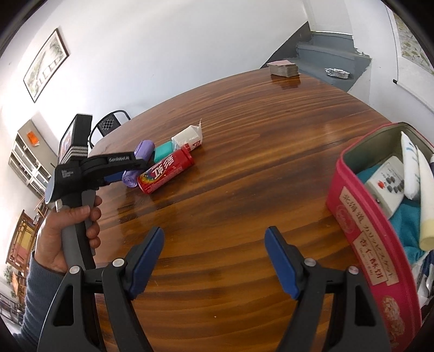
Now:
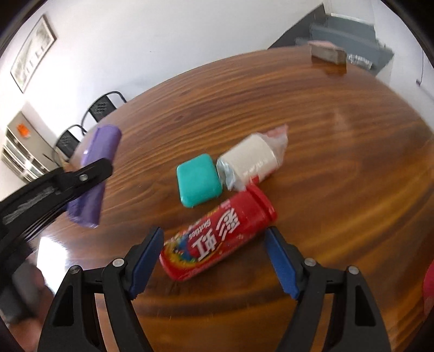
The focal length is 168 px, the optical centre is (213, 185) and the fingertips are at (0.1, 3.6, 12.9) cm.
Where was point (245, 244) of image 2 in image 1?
[176, 173]
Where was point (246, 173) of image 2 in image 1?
[182, 143]
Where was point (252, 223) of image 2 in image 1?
[180, 162]
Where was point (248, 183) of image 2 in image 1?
[182, 146]
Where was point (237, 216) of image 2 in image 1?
[172, 158]
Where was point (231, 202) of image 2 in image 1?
[171, 153]
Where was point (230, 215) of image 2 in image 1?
[170, 158]
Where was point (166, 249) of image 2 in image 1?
[140, 176]
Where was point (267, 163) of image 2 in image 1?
[193, 138]
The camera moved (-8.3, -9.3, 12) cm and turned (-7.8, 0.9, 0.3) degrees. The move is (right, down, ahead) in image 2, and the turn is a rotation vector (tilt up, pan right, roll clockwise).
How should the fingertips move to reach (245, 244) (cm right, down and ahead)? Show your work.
In image 1: (176, 173)
Lens distortion: small
With the camera's turn undone = (176, 173) rotated by (7.8, -0.9, -0.3) degrees = (172, 150)
Disparity in y = 150 − 244 = -94 px
Pixels from centre = 150 − 185 = -35 px
Depth = (focal length × move down − pixels from centre × move ahead) / disparity = (168 × (-9.3) − (-35) × 12) / (-94) = (-1562.4 − (-420)) / (-94) = -1142.4 / (-94) = 12.2 cm
Right of the camera ≈ 2.4 cm
Down from the camera ≈ 4.5 cm
Offset = (right, down, depth) − fingertips = (2.4, 4.5, 12.2) − (0.1, 3.6, 12.9) = (2.3, 0.9, -0.7) cm
Is that point where the fingertips would close? maybe
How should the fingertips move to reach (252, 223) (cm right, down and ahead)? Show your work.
In image 1: (180, 162)
Lens distortion: small
With the camera's turn undone = (180, 162) rotated by (7.8, -0.9, -0.3) degrees = (176, 138)
Disparity in y = 138 − 223 = -85 px
Pixels from centre = 138 − 185 = -47 px
Depth = (focal length × move down − pixels from centre × move ahead) / disparity = (168 × (-9.3) − (-47) × 12) / (-85) = (-1562.4 − (-564)) / (-85) = -998.4 / (-85) = 11.7 cm
Right of the camera ≈ 2.8 cm
Down from the camera ≈ 2.8 cm
Offset = (right, down, depth) − fingertips = (2.8, 2.8, 11.7) − (0.1, 3.6, 12.9) = (2.7, -0.8, -1.2) cm
Is that point where the fingertips would close? maybe
